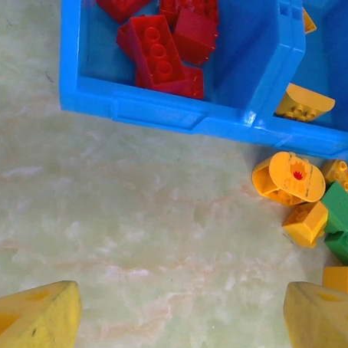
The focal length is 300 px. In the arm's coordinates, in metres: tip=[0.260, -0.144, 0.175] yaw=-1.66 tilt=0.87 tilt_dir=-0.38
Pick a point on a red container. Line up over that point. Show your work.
Red container: at (164, 50)
Spot straight below the gripper: (117, 277)
Offset right in the picture ≈ 0.017 m
Offset up in the picture ≈ 0.180 m
Picture right, in the arm's axes = (cos(yaw), sin(yaw)) = (cos(-1.66), sin(-1.66)) = (-0.089, -0.996)
Picture up, in the arm's axes = (-sin(yaw), cos(yaw)) = (0.996, -0.089)
Move = offset right · picture right + offset up · picture up = 0.017 · (-0.089, -0.996) + 0.180 · (0.996, -0.089) = (0.178, -0.033) m
New position = tip + move = (0.260, -0.144) + (0.178, -0.033) = (0.438, -0.177) m
Distance to move = √(0.178² + (-0.033)²) = 0.181 m
Already lined up (within 0.02 m)? 0.181 ≥ 0.02, so no
